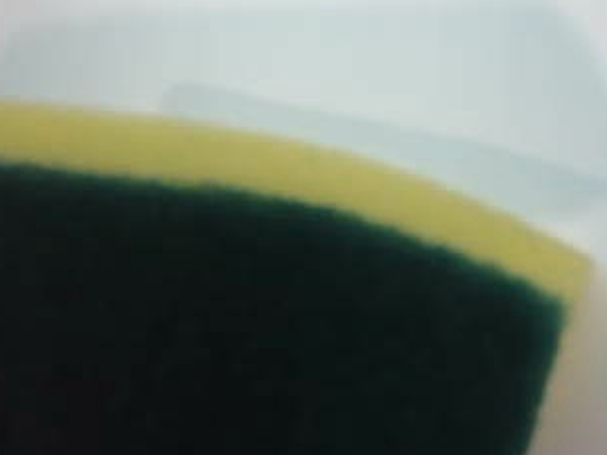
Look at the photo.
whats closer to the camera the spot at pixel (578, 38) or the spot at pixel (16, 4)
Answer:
the spot at pixel (578, 38)
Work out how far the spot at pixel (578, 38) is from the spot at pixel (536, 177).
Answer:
roughly 1.5 centimetres
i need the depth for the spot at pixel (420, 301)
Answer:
roughly 9.3 centimetres
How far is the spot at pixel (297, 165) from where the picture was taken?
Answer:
roughly 10.3 centimetres
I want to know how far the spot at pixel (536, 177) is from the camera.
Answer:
roughly 9.2 centimetres
